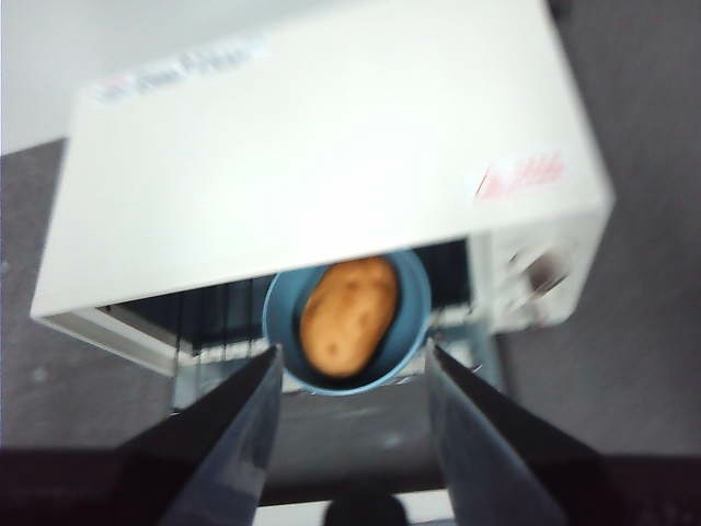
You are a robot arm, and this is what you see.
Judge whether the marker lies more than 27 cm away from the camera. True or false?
marker not visible
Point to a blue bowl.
(411, 296)
